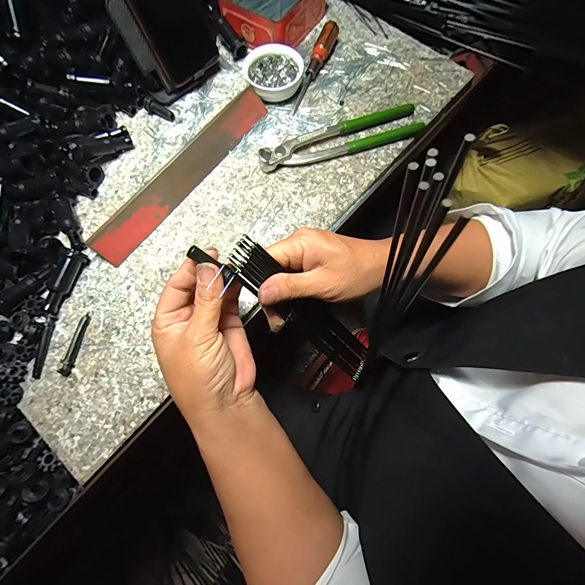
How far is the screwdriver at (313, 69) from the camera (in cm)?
39.8
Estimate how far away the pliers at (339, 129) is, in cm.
36.9
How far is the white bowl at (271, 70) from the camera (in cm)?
39.2
